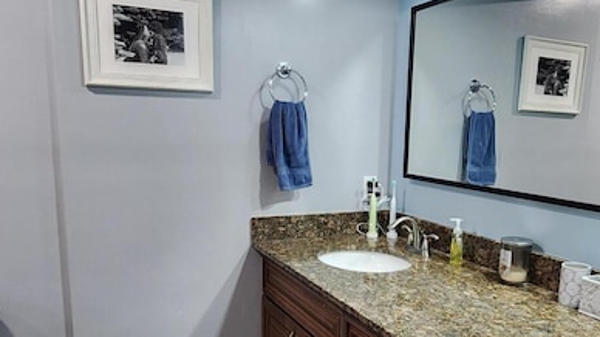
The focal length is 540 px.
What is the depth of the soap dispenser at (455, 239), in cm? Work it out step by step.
Edge pixels: (457, 218), (455, 266)
True size ≈ 18.4 cm
Apparent size = √((457 − 455)² + (266 − 218)²) = 48 px
Depth = focal length × true size / apparent size = 540 × 18.4 / 48 = 207.0 cm
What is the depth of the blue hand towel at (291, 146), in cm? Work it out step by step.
Edge pixels: (283, 100), (291, 192)
True size ≈ 37.4 cm
Apparent size = √((291 − 283)² + (192 − 100)²) = 92 px
Depth = focal length × true size / apparent size = 540 × 37.4 / 92 = 219.5 cm
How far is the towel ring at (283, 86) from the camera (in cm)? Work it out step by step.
Edge pixels: (259, 90), (308, 90)
True size ≈ 20.3 cm
Apparent size = 308 − 259 = 49 px
Depth = focal length × true size / apparent size = 540 × 20.3 / 49 = 223.7 cm
